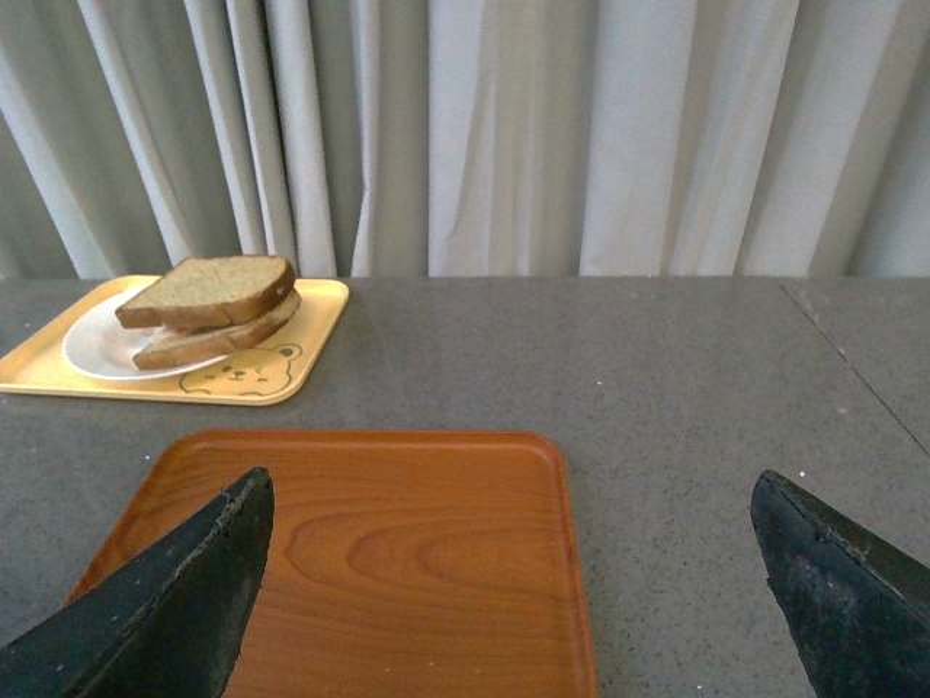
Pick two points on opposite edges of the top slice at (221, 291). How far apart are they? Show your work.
Physical size ≈ 15.0 cm
Edges: (135, 296), (291, 288)
Size in pixels = √((291 − 135)² + (296 − 288)²) = 156 px
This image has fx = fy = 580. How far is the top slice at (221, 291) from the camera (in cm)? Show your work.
Distance from the camera = focal length × physical size / size in pixels = 580 × 15.0 / 156 = 55.8 cm
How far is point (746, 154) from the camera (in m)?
0.599
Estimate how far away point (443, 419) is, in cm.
48.6
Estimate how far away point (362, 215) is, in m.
0.662
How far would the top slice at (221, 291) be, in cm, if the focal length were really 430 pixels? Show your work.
Distance from the camera = focal length × physical size / size in pixels = 430 × 15.0 / 156 = 41.3 cm
